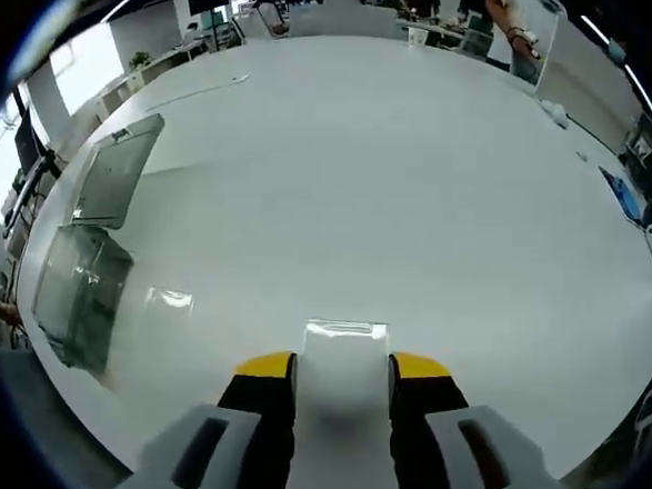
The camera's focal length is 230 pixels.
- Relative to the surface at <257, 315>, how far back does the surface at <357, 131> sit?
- 9.4 centimetres
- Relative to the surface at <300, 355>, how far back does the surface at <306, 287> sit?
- 2.1 centimetres
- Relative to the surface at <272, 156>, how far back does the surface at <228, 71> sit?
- 22.1 centimetres
